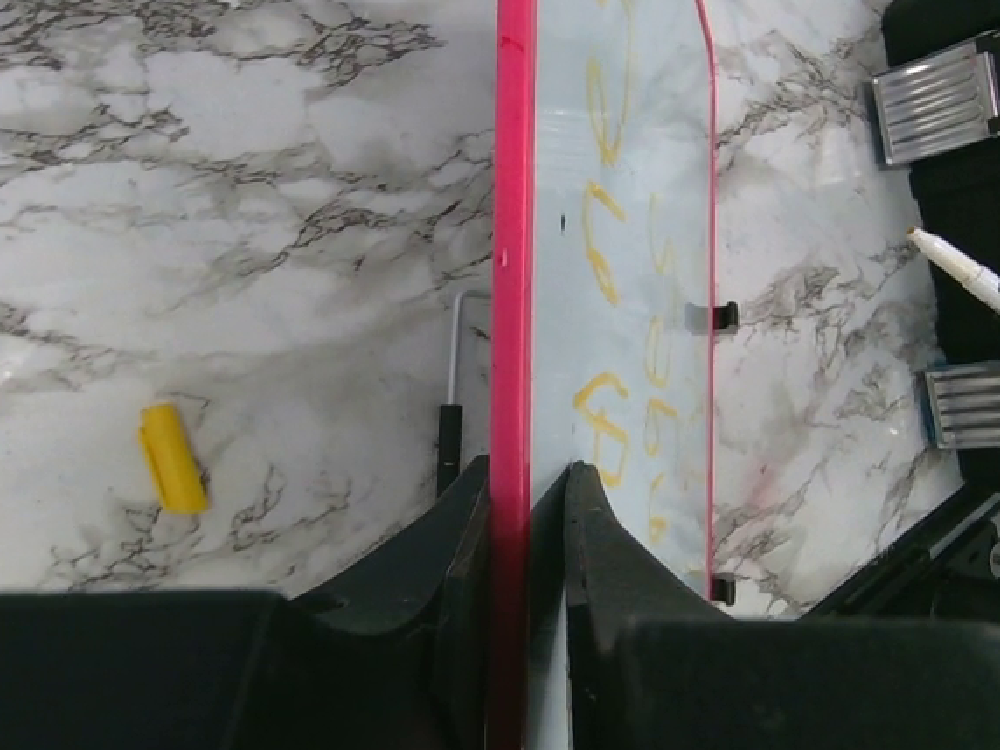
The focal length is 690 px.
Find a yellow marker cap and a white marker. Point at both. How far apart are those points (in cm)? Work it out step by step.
Yellow marker cap: at (172, 465), depth ≈ 24.8 cm
White marker: at (976, 278), depth ≈ 25.5 cm
Difference across the image ≈ 30.6 cm
Depth difference = 25.5 - 24.8 = 0.7 cm
Distance = √(difference across the image² + depth difference²) = √(30.6² + 0.7²) = 30.6 cm
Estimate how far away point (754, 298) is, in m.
0.430
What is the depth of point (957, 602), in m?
0.507
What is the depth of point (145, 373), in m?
0.251
